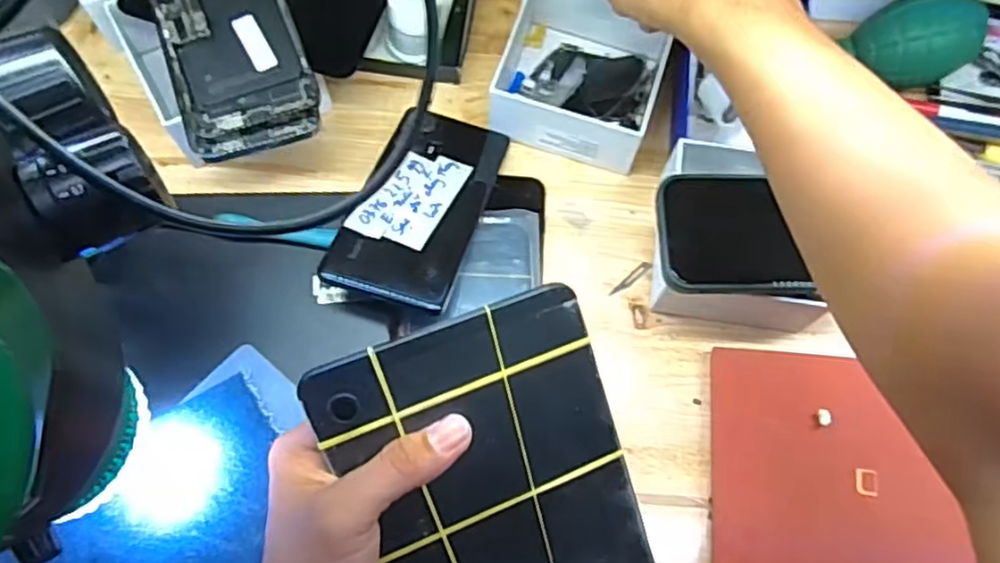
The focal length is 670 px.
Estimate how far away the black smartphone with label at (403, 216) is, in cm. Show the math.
Edge pixels: (448, 117), (373, 301)
Physical size ≈ 12.6 cm
Size in the image = √((448 − 373)² + (301 − 117)²) = 199 px
Depth = focal length × physical size ÷ size in the image = 670 × 12.6 ÷ 199 = 42.4 cm
